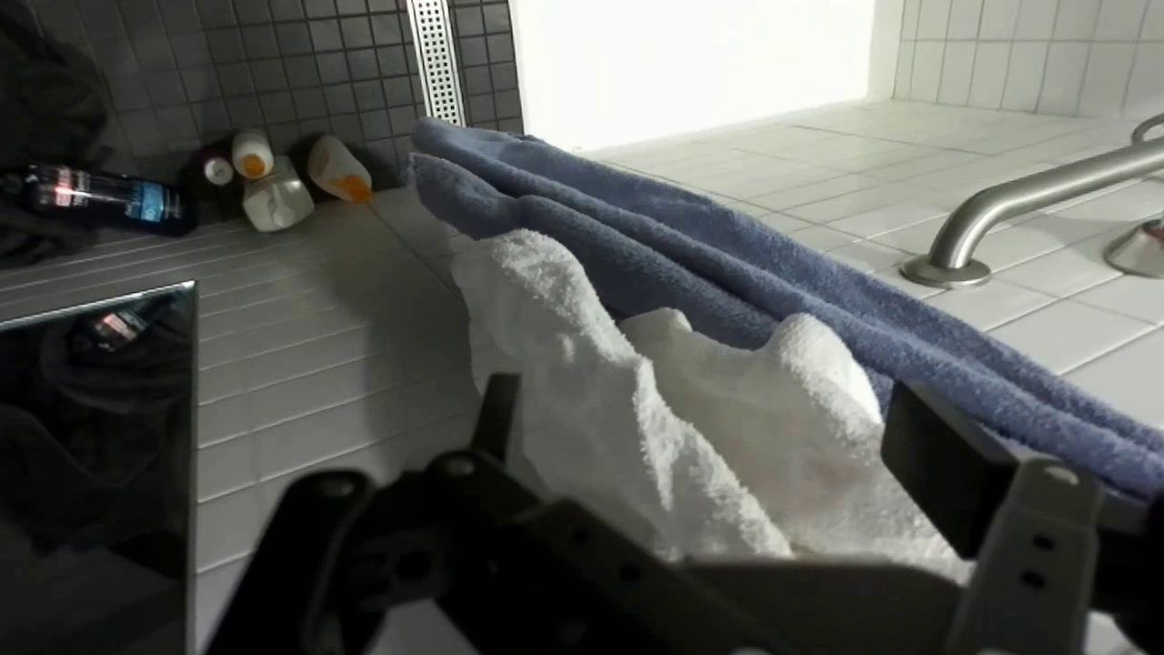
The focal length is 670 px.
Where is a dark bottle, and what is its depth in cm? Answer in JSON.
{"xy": [58, 192], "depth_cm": 87.3}
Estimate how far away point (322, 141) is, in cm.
106.9
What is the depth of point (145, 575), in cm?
117.8
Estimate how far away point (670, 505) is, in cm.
23.1
